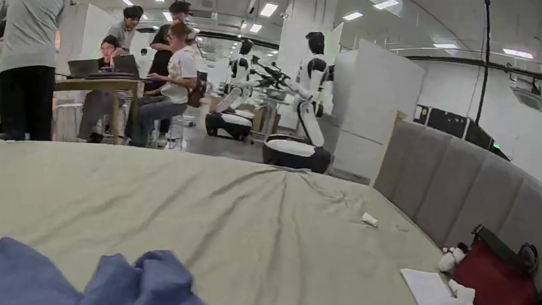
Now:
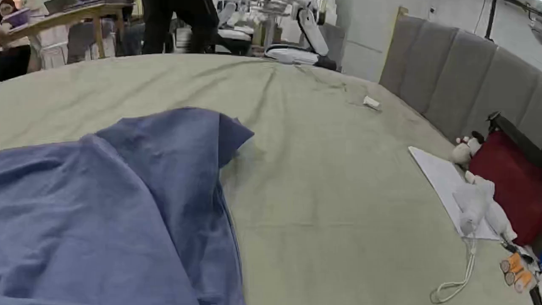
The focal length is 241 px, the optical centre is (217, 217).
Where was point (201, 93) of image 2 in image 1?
[224, 219]
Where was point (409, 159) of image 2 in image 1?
[401, 281]
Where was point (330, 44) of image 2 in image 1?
[326, 134]
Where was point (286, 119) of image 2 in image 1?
[300, 254]
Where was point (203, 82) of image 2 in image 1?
[224, 202]
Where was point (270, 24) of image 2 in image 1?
[271, 111]
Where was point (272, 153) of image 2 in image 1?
[292, 297]
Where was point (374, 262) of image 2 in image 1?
out of view
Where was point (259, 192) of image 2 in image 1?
out of view
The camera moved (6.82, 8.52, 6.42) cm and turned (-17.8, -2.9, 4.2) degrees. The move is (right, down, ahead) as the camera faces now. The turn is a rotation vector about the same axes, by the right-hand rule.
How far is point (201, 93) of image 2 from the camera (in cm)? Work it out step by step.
Match in image 1: (224, 219)
Lens distortion: too large to triangulate
Depth ≈ 43.2 cm
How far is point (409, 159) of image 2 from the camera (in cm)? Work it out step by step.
Match in image 1: (401, 281)
Lens distortion: too large to triangulate
Depth ≈ 34.2 cm
